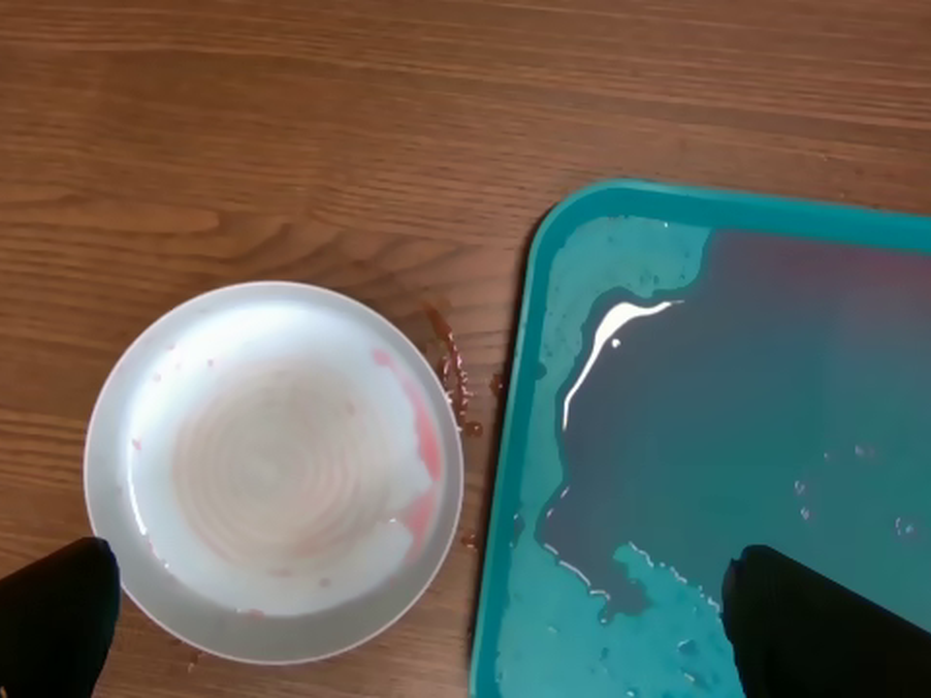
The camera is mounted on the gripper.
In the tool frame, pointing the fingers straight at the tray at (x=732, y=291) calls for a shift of 160 millimeters right and 44 millimeters down.
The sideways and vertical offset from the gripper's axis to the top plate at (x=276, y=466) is 76 millimeters left and 124 millimeters down.
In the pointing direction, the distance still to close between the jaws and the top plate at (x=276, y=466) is 194 millimeters.
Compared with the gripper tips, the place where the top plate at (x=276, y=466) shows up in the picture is higher.
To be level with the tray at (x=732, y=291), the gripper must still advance 237 millimeters.
